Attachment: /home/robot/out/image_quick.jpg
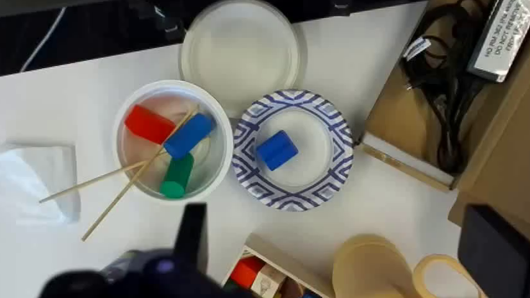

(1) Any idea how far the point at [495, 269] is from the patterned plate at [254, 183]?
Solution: Roughly 18.8 in.
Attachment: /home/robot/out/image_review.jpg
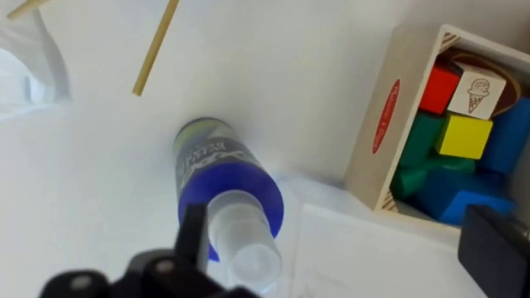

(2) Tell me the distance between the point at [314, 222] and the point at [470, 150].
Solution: They're about 5.3 in apart.
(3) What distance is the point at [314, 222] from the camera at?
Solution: Maybe 15.8 in.
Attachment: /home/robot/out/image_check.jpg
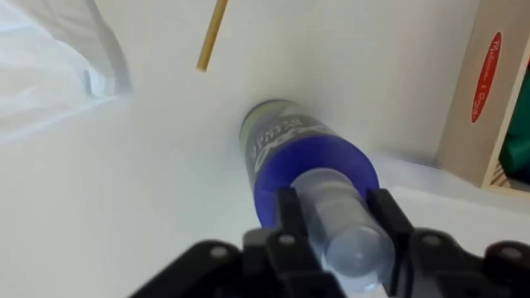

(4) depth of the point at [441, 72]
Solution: The camera is 13.6 in from the point at [441, 72].
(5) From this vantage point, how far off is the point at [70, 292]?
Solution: The point at [70, 292] sits about 13.8 in away.
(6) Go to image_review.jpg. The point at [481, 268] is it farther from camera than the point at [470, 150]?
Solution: no
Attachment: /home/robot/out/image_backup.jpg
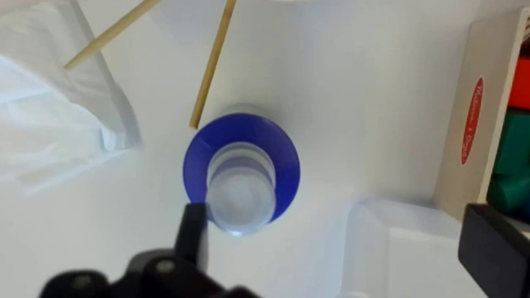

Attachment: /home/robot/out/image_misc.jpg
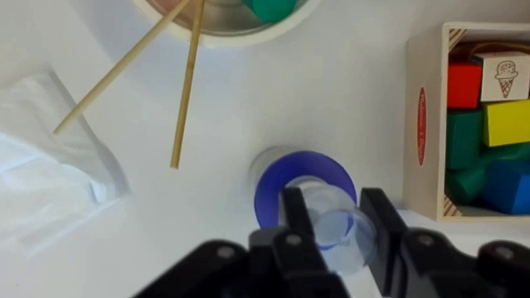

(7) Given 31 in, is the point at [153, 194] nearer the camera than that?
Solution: yes
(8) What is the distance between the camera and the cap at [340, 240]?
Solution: Approximately 5.9 in.
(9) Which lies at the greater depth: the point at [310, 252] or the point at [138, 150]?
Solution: The point at [138, 150] is further away.
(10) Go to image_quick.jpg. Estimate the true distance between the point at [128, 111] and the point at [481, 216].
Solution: 19.8 in or so.
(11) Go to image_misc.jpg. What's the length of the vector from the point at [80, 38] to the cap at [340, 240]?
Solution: About 11.5 in apart.
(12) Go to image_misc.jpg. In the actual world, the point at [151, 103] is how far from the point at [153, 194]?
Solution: Approximately 2.9 in.
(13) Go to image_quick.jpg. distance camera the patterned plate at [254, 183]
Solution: It's 24.0 in away.
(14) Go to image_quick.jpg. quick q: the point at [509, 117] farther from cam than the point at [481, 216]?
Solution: yes
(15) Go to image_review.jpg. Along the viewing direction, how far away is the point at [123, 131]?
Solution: Its depth is about 13.9 in.
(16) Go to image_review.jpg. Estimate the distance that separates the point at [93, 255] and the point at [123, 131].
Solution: Around 4.2 in.
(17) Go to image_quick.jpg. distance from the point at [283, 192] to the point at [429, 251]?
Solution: 8.3 in
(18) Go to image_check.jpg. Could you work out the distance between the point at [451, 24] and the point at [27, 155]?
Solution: 12.2 in
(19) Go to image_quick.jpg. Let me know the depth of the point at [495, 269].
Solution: 5.5 in, roughly.
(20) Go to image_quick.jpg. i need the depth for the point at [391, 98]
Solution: Estimated at 24.1 in.
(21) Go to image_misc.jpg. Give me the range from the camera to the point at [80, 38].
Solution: Maybe 14.2 in.
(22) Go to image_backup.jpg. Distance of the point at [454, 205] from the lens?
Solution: It's 13.2 in away.
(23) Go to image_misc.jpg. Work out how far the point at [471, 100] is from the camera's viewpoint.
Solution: The depth is 13.8 in.
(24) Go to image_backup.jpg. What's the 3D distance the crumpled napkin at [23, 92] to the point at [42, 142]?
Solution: Approximately 1.5 in.
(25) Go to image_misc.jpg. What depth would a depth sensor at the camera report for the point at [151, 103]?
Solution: It's 14.6 in away.
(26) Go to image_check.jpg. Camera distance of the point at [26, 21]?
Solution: Around 11.1 in.
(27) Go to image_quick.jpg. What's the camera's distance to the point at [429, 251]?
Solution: That's 24.8 in.
